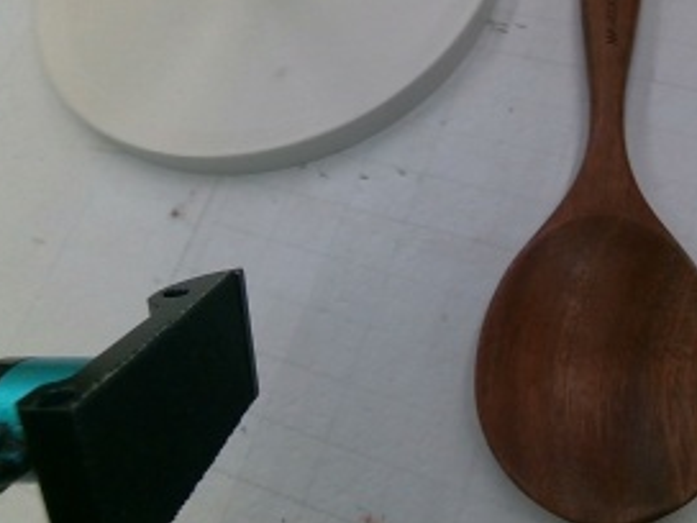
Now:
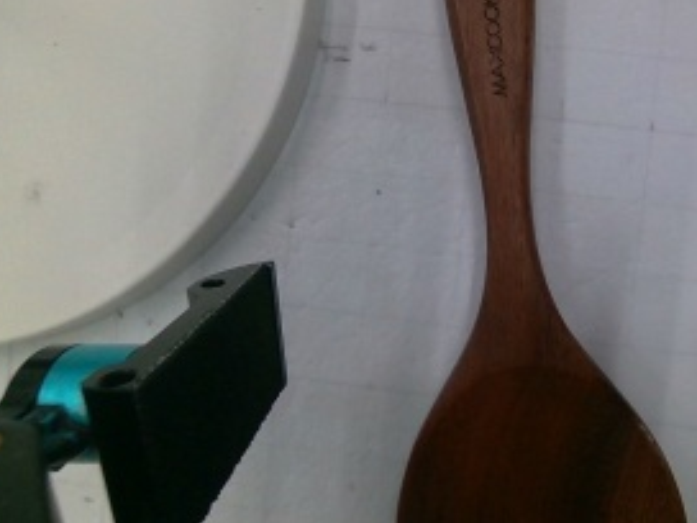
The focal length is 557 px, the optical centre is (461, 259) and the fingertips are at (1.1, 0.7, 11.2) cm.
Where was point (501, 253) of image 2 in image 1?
[599, 136]
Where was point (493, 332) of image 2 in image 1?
[584, 186]
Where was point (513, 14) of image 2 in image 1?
[625, 2]
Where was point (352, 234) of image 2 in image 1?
[486, 134]
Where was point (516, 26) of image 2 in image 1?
[626, 9]
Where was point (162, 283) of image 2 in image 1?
[340, 147]
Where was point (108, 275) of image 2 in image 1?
[312, 124]
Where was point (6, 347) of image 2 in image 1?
[216, 176]
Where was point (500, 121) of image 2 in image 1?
[609, 58]
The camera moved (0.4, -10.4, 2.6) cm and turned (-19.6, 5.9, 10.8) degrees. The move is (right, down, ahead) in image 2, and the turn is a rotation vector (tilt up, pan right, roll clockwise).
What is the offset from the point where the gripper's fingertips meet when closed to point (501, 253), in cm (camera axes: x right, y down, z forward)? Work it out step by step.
Same point in image 1: (599, 136)
Lens distortion: small
Without the rotation = (599, 136) rotated by (19.6, -5.9, -10.8) degrees = (508, -107)
Parallax in y = -107 - 253 = -360 px
Pixels from centre = -107 - 259 = -366 px
Depth = (focal length * move down - pixels from centre * move ahead) / parallax = (557 * (-10.4) - (-366) * 2.6) / (-360) = (-5792.8 - (-951.6)) / (-360) = -4841.2 / (-360) = 13.4 cm
Right of the camera = (x - centre x) * depth / focal length = (501 - 461) * 13.4 / 557 = 1.0 cm
Down from the camera = (y - centre y) * depth / focal length = (253 - 259) * 13.4 / 557 = -0.1 cm
Offset = (right, down, depth) - fingertips = (1.0, -0.1, 13.4) - (1.1, 0.7, 11.2) = (-0.1, -0.8, 2.2) cm
Between the fingers? no
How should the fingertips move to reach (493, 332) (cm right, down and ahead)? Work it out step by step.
Same point in image 1: (584, 186)
Lens distortion: small
Without the rotation = (584, 186) rotated by (19.6, -5.9, -10.8) degrees = (499, -41)
Parallax in y = -41 - 332 = -373 px
Pixels from centre = -41 - 259 = -300 px
Depth = (focal length * move down - pixels from centre * move ahead) / parallax = (557 * (-10.4) - (-300) * 2.6) / (-373) = (-5792.8 - (-780)) / (-373) = -5012.8 / (-373) = 13.4 cm
Right of the camera = (x - centre x) * depth / focal length = (493 - 461) * 13.4 / 557 = 0.8 cm
Down from the camera = (y - centre y) * depth / focal length = (332 - 259) * 13.4 / 557 = 1.8 cm
Offset = (right, down, depth) - fingertips = (0.8, 1.8, 13.4) - (1.1, 0.7, 11.2) = (-0.3, 1.1, 2.2) cm
Between the fingers? no
